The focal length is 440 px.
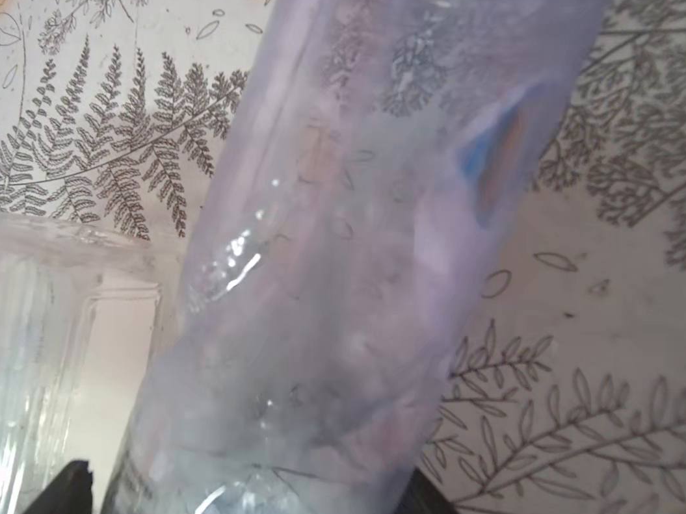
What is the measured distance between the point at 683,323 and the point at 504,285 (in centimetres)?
3.0

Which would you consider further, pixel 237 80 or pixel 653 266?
pixel 237 80

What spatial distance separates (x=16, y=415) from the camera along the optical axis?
0.08 m

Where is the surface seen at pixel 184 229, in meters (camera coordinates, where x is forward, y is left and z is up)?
(0.136, 0.052, 0.009)

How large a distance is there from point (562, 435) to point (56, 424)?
0.11 metres

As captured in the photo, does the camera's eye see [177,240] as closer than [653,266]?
No

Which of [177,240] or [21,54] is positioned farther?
[21,54]

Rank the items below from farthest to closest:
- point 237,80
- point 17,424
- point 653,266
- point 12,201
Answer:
1. point 12,201
2. point 237,80
3. point 653,266
4. point 17,424

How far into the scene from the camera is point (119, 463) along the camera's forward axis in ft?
0.26

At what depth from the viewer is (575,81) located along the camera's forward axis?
4.27 inches

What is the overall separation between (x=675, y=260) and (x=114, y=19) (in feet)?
0.59

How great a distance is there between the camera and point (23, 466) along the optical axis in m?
0.08

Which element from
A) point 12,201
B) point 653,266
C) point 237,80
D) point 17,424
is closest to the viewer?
point 17,424

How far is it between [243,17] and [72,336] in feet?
0.34

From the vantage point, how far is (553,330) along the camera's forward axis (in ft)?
0.35

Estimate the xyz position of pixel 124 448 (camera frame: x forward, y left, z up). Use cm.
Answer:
(7.9, 4.2, -3.5)

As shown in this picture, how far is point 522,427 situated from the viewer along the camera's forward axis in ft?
0.35

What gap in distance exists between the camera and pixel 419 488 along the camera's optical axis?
8.9cm

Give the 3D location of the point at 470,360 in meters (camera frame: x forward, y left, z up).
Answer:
(0.111, -0.027, -0.022)

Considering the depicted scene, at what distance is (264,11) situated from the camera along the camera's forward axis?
131 mm

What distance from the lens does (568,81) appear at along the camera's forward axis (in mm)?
108

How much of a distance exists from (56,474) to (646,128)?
0.457 feet
